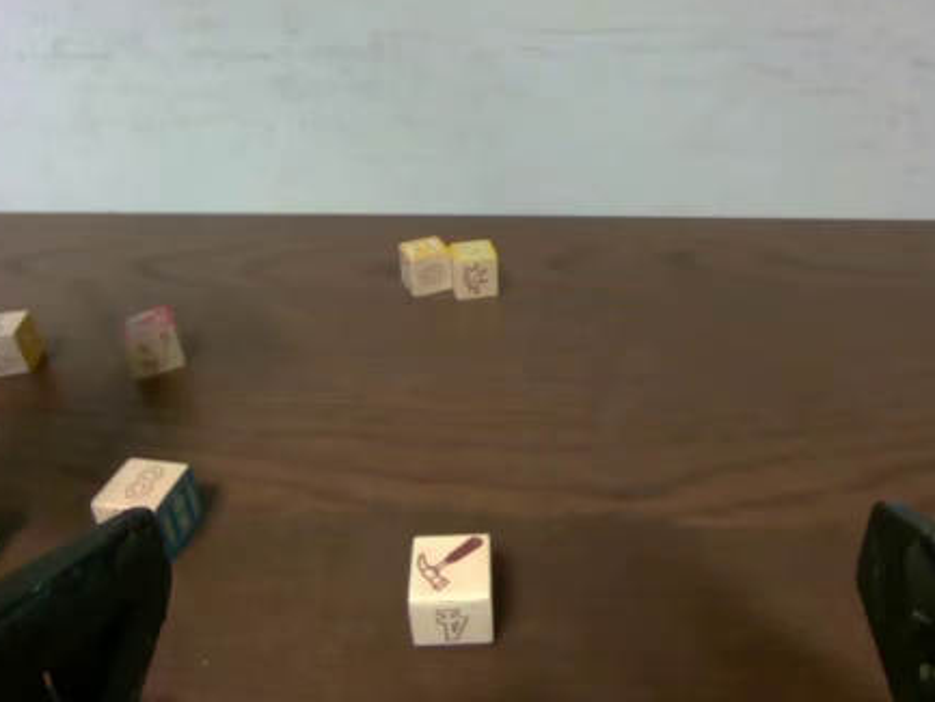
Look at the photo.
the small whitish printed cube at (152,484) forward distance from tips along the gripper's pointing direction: 16.6 cm
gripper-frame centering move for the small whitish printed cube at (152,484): left: 14.8 cm and down: 11.9 cm
